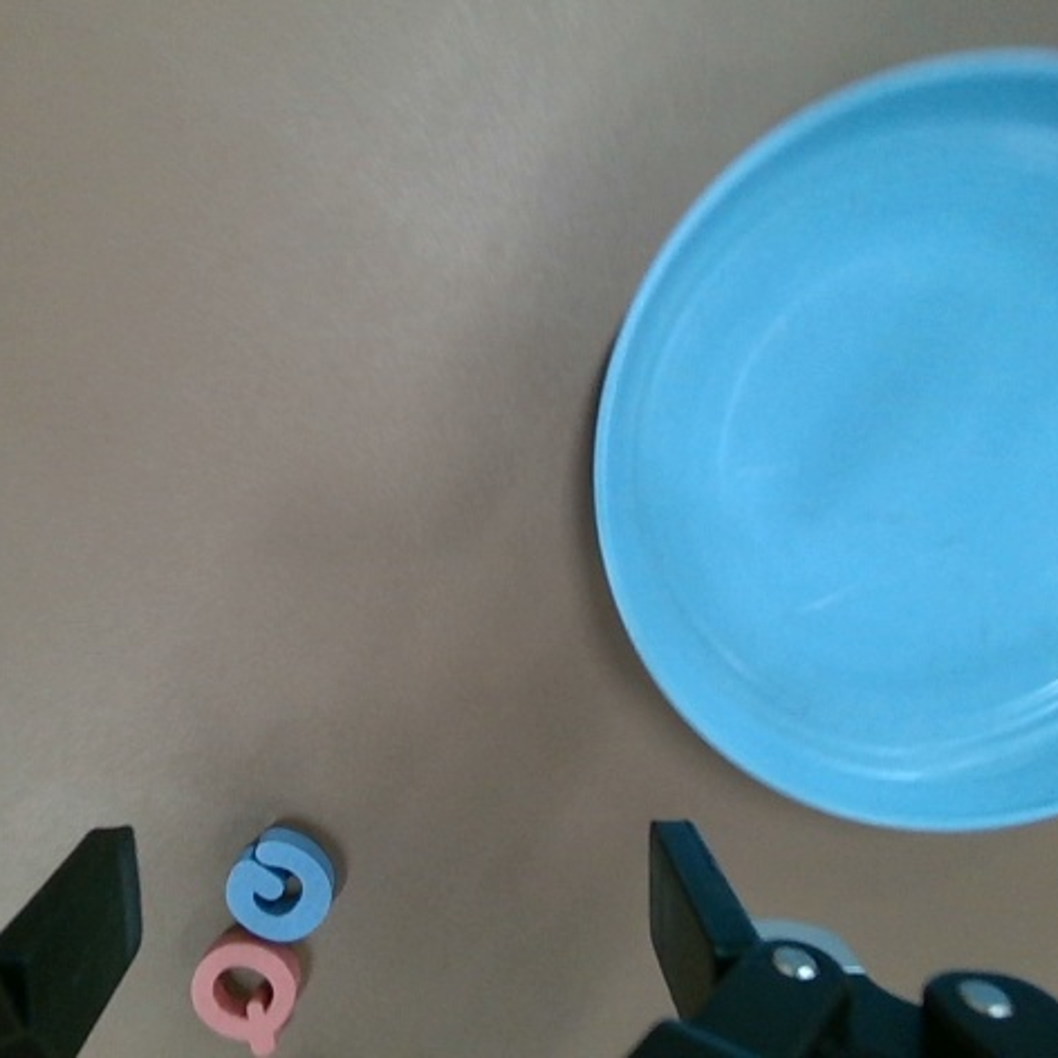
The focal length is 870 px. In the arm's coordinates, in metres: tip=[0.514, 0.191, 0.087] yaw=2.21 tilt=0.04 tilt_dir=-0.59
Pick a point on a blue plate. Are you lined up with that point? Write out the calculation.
Blue plate: at (917, 453)
Spot straight below the gripper: (423, 682)
Gap right in the image ≈ 0.141 m
Gap up in the image ≈ 0.067 m
Image right, in the arm's axes = (cos(yaw), sin(yaw)) = (cos(2.21), sin(2.21)) = (-0.597, 0.803)
Image up, in the arm's axes = (-sin(yaw), cos(yaw)) = (-0.803, -0.597)
Move = gap right * image right + gap up * image up = 0.141 * (-0.597, 0.803) + 0.067 * (-0.803, -0.597) = (-0.138, 0.073) m
Goal = tip + move = (0.514, 0.191) + (-0.138, 0.073) = (0.376, 0.264) m
Length of the move = sqrt((-0.138)^2 + 0.073^2) = 0.156 m
Lined up (within 0.02 m)? 0.156 >= 0.02, so no
